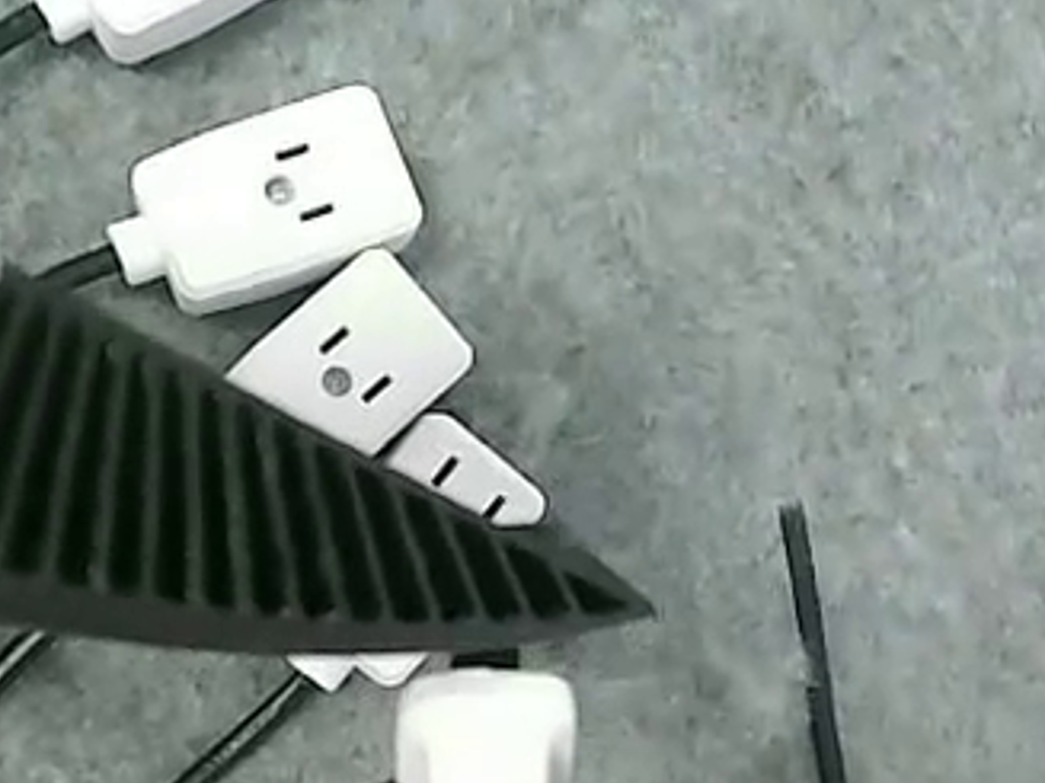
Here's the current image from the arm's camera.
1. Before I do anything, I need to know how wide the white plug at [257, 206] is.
About 0.03 m.
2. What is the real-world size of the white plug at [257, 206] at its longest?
Approximately 0.06 m.
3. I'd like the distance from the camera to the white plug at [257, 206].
It's 0.27 m away.
